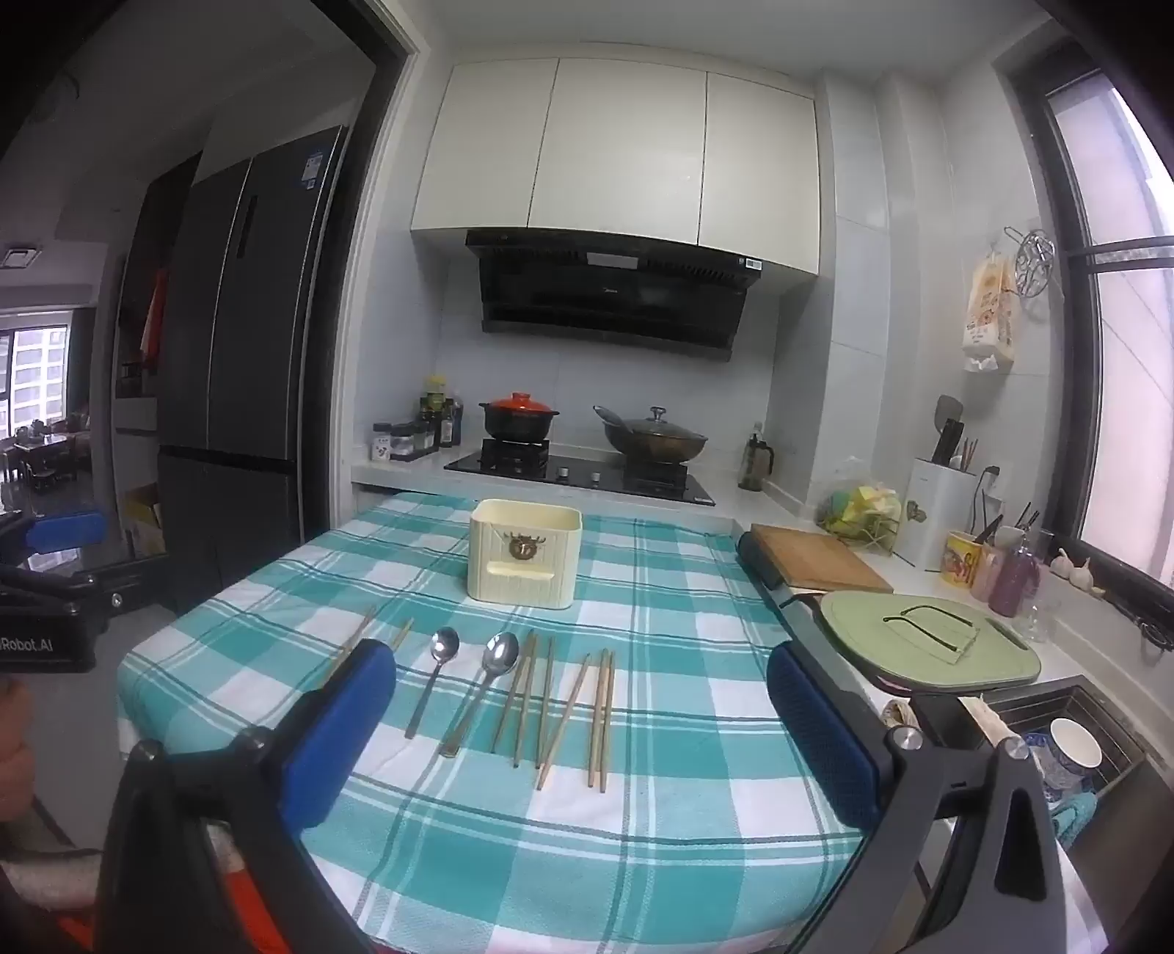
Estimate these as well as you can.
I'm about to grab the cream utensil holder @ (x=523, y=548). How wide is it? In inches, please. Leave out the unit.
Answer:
6
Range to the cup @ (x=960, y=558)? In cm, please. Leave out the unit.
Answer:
71
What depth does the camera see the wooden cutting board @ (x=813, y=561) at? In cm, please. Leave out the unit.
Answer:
73
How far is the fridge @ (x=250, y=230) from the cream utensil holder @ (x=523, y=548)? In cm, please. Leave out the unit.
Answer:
136
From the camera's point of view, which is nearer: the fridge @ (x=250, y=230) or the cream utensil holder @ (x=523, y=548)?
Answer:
cream utensil holder
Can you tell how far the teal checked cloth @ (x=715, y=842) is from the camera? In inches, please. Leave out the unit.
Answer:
11
